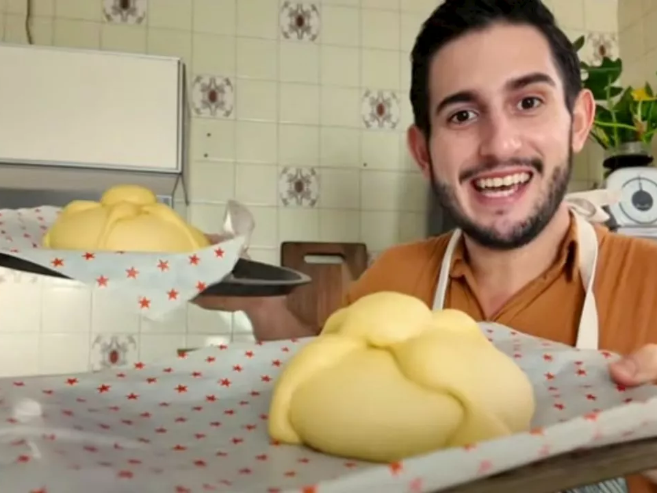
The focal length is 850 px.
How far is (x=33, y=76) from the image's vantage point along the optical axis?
1.55 metres

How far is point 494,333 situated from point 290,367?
0.25 m

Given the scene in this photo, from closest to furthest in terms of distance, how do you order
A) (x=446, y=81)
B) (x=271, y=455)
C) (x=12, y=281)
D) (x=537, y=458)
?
(x=537, y=458), (x=271, y=455), (x=446, y=81), (x=12, y=281)

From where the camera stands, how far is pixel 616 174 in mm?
1562

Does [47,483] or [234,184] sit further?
[234,184]

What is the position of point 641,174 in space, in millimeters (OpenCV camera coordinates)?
(570, -130, 1524)

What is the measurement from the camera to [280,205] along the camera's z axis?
204cm

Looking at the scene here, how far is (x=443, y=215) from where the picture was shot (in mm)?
1931

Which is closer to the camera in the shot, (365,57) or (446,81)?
(446,81)

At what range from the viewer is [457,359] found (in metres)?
0.62

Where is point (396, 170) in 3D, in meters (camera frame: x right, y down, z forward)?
(0.17, -0.19, 2.11)

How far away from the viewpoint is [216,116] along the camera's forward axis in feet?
6.67

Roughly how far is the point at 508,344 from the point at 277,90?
140 cm

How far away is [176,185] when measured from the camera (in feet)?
5.50

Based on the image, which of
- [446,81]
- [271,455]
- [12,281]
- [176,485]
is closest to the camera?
[176,485]

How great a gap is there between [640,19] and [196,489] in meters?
1.98

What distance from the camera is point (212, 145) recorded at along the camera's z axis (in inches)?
79.7

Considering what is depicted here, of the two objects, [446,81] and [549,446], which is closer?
[549,446]

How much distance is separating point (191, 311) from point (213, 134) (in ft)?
1.38

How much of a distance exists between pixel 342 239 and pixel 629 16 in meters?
0.96

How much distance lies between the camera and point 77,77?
1571mm

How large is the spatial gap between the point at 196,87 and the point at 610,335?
1.36m

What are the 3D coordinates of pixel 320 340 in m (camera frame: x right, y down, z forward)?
(-0.01, 0.07, 0.67)
